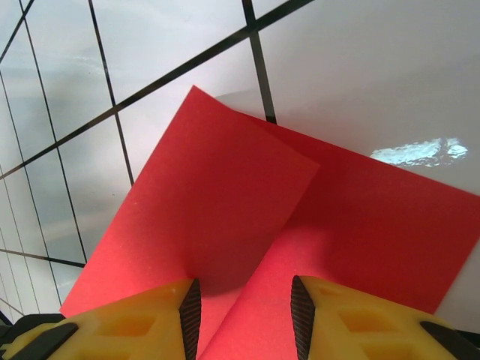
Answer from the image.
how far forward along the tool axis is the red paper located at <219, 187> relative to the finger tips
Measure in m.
0.020 m
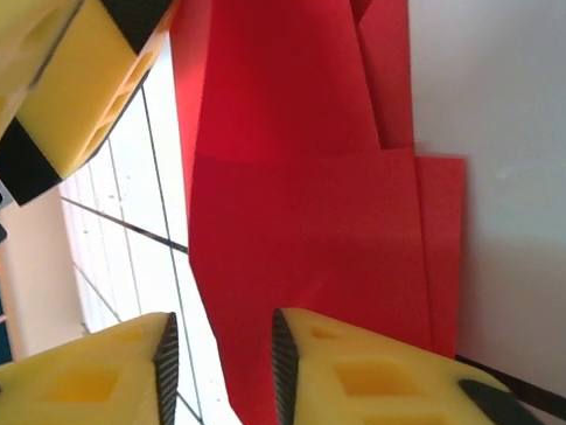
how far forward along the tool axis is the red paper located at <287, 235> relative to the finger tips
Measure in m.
0.027 m
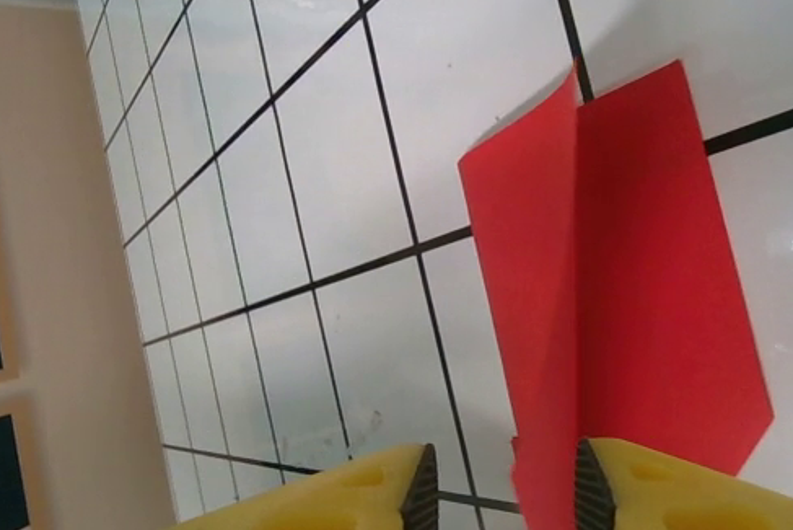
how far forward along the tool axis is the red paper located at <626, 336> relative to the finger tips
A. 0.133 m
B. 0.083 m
B.
